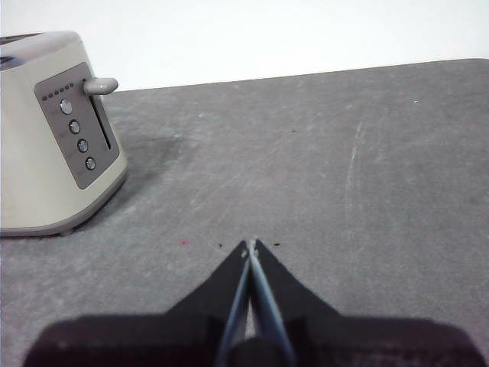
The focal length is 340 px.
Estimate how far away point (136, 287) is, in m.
0.29
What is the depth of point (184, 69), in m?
0.77
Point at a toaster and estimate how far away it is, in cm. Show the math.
Location: (63, 164)
Endpoints: (63, 31), (63, 232)
Size in the image = 232 - 31 = 201 px
Actual size ≈ 20.1 cm
Depth = focal length × actual size / size in the image = 340 × 20.1 / 201 = 34.0 cm
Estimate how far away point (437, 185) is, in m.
0.35
